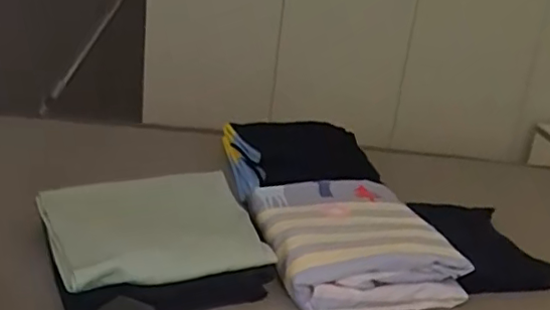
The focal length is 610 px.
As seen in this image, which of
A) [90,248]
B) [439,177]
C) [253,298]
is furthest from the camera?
[439,177]

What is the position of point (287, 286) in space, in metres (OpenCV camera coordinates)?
(0.015, 0.163, 0.754)

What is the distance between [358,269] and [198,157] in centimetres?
65.6

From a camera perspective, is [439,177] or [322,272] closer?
[322,272]

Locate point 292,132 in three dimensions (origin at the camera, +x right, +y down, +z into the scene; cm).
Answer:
(3.3, -4.3, 115.7)

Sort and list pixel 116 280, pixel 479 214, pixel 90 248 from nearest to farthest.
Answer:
1. pixel 116 280
2. pixel 90 248
3. pixel 479 214

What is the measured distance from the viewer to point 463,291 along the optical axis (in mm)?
810

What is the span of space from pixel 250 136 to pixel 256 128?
0.03 m

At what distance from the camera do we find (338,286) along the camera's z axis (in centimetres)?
75.5

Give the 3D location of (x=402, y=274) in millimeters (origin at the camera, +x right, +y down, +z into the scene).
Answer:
(165, 154, 780)

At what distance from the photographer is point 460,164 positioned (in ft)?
4.67

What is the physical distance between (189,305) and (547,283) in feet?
1.72

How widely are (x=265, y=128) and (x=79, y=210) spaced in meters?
0.44

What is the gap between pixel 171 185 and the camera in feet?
2.95

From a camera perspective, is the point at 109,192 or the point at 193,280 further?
the point at 109,192

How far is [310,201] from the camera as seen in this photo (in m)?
0.98

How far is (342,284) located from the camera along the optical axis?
0.76m

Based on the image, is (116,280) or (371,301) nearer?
(116,280)

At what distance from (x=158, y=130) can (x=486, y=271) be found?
0.73m

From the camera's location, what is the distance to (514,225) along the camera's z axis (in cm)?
142.4

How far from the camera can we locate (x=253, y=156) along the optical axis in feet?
3.52

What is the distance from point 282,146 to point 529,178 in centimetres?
68.0

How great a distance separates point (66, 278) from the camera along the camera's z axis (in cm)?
68.0
